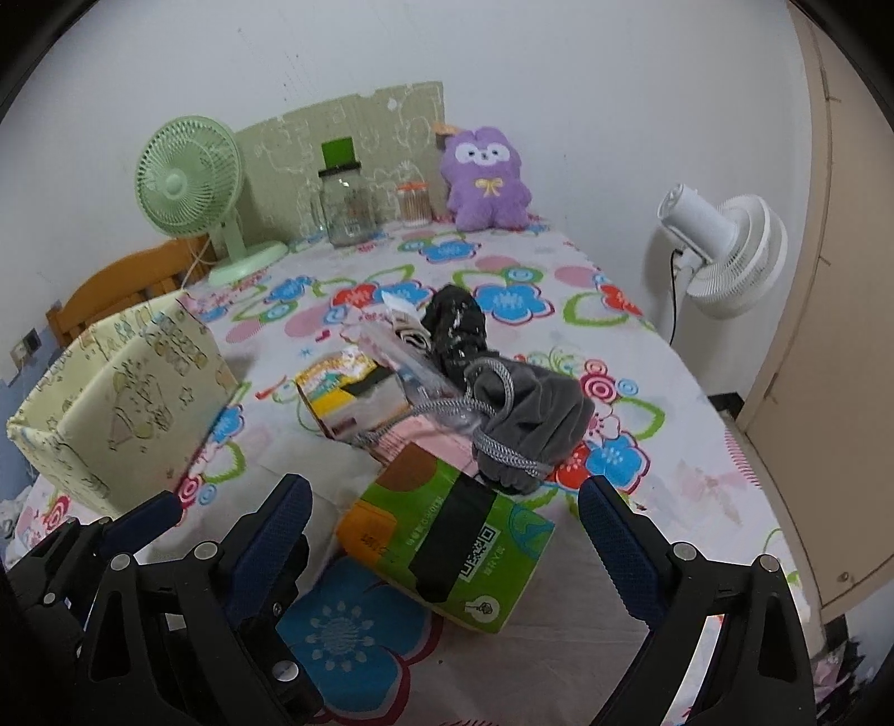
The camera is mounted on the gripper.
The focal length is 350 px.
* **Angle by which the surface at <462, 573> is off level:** 19°
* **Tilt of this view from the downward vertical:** 53°
